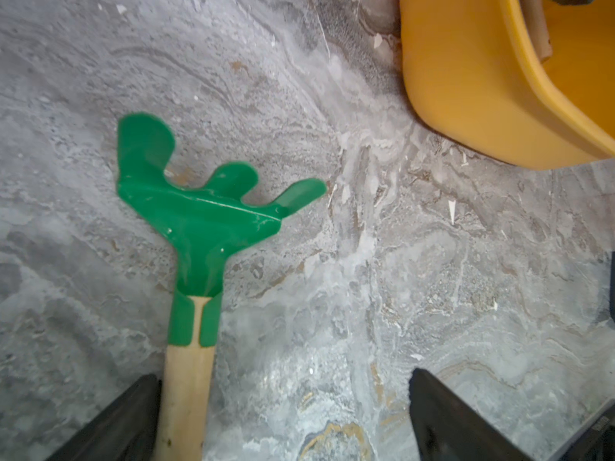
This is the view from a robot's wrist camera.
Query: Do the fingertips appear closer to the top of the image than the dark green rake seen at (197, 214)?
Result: No
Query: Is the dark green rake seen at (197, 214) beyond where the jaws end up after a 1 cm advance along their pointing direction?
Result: Yes
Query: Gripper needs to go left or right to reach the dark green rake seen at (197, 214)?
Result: Left
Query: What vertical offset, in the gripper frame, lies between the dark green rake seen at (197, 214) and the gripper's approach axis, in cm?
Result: Up by 5.1 cm
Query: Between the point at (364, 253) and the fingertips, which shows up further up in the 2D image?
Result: The point at (364, 253)
